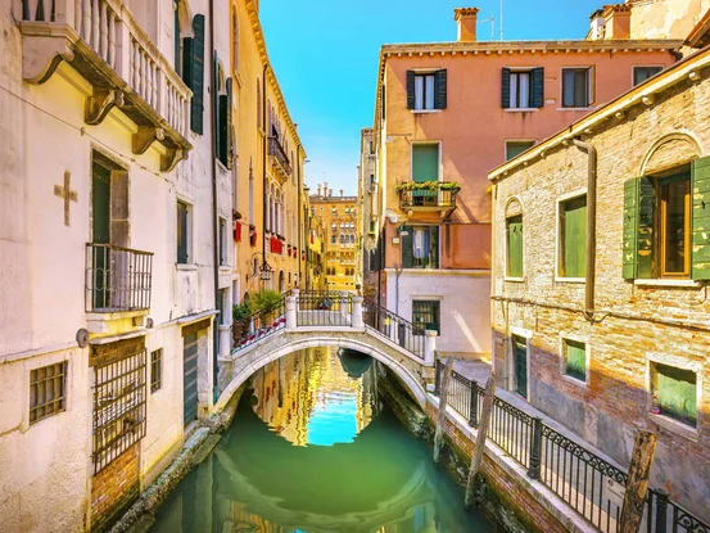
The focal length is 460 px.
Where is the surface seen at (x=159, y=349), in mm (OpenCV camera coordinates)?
(-3295, 1409, 7785)

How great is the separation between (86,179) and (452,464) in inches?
329

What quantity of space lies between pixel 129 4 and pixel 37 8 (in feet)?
9.73

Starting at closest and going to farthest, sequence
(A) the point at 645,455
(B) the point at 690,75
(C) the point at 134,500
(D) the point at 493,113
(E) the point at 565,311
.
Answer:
(A) the point at 645,455
(B) the point at 690,75
(C) the point at 134,500
(E) the point at 565,311
(D) the point at 493,113

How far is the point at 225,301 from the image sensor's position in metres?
12.0

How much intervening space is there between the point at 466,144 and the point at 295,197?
14.6 m

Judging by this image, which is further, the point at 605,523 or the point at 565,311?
the point at 565,311

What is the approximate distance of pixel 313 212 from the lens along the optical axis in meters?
58.4

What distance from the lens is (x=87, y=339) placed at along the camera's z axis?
214 inches

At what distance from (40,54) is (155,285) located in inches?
149

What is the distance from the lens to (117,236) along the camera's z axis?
6.46 metres

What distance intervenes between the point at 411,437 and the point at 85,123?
32.8 ft

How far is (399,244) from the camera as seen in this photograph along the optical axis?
51.5 ft

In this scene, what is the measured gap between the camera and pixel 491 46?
15336 mm

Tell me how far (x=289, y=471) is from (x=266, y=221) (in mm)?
9996

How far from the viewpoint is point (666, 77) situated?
602 cm

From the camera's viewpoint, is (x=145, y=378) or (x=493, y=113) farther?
(x=493, y=113)

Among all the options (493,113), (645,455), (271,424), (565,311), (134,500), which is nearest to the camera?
(645,455)

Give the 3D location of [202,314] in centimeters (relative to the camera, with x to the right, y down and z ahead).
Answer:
(-315, 98, 950)

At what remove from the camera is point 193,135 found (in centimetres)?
908

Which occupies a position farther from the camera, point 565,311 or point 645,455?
point 565,311

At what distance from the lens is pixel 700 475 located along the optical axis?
5.58m

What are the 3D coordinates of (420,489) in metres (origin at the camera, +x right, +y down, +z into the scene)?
(1.32, 4.49, 9.23)
